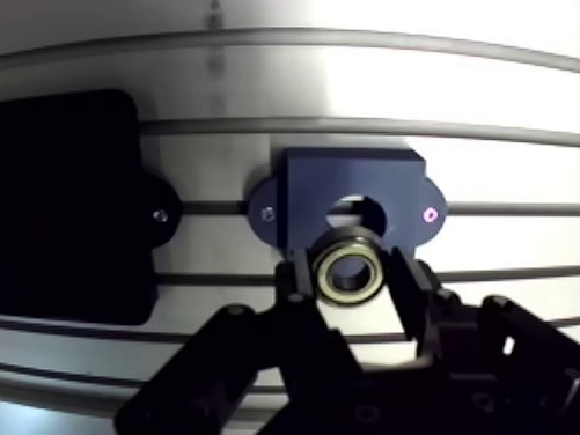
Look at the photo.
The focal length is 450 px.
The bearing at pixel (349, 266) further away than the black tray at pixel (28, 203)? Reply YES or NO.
NO.
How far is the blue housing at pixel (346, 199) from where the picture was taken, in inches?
10.2 inches.
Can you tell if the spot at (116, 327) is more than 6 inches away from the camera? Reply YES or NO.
YES.
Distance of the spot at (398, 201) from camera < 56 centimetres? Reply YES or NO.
YES.
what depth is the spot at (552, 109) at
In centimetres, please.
24.1 centimetres.
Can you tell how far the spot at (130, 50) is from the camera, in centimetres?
22.6 centimetres.
